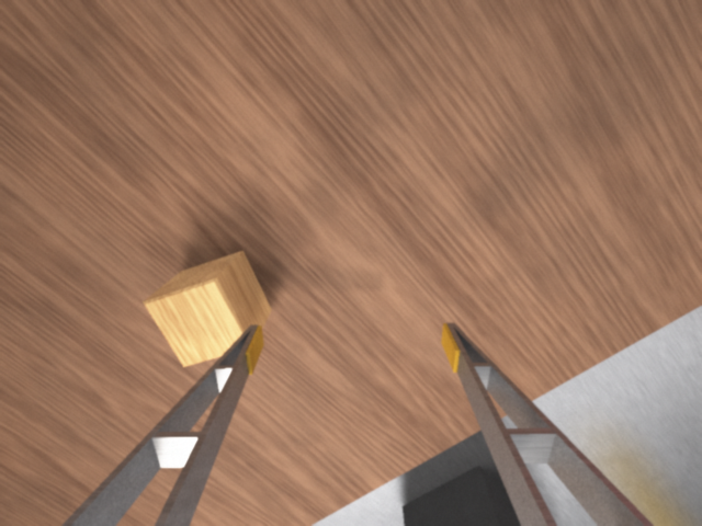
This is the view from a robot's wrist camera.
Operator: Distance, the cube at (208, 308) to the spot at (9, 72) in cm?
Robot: about 15.6cm
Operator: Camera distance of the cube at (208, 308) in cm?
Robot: about 17.2cm
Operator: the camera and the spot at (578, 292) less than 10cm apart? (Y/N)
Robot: N
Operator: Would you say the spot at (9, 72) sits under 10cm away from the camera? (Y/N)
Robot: N
